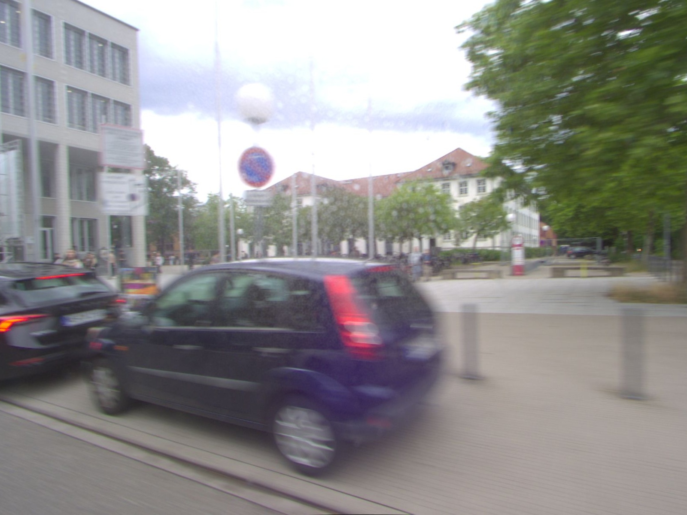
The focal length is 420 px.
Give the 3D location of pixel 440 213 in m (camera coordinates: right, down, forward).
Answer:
(6.37, -2.78, 27.47)

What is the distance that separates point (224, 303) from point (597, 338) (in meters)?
5.93

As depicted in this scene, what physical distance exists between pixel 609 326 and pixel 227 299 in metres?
7.10

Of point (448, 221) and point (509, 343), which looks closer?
point (509, 343)

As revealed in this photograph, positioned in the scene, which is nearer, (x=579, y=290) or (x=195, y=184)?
(x=579, y=290)

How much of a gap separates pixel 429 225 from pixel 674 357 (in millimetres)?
21674

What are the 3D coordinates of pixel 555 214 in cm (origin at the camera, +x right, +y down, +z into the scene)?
(1771, -344, 3452)

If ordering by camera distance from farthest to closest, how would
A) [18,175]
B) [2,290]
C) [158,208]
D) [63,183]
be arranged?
[158,208] → [63,183] → [18,175] → [2,290]

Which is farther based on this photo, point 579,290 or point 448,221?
point 448,221

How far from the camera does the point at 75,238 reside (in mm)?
36396

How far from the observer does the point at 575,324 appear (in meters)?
7.79

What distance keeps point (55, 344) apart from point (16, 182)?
14171 millimetres

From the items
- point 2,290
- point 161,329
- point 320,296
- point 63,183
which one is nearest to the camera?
point 320,296

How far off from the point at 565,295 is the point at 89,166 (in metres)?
38.5

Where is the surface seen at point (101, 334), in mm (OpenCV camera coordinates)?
(-2433, 754, 4338)

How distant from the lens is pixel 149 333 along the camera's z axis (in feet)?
12.5

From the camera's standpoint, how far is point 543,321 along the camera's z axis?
8.32 meters

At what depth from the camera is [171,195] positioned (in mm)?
72069

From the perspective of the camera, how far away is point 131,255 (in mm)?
35413

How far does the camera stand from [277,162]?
6280 millimetres

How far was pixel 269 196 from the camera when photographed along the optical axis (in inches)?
247

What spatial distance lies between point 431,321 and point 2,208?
17.1 m

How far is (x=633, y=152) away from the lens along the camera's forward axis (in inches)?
271
